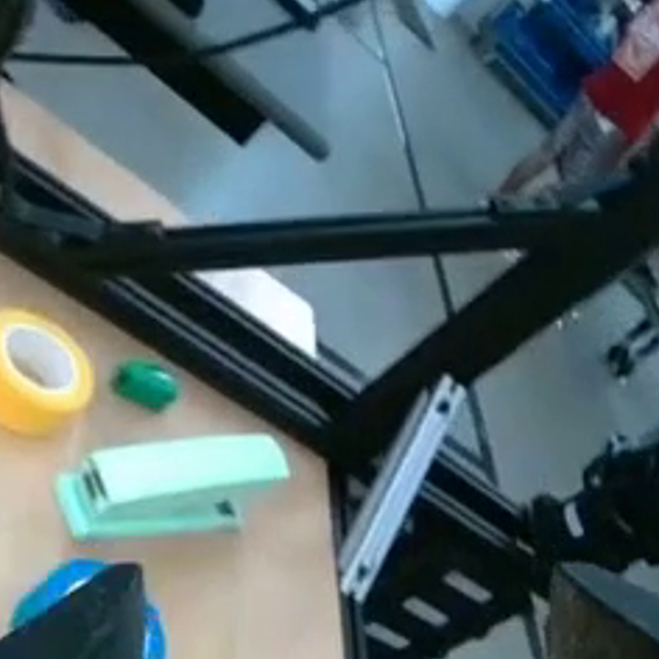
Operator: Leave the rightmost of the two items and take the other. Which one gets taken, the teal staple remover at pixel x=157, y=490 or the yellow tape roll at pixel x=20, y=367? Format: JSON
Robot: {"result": "the yellow tape roll"}
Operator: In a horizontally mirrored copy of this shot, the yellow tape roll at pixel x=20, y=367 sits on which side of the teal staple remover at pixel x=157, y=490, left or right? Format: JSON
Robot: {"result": "right"}
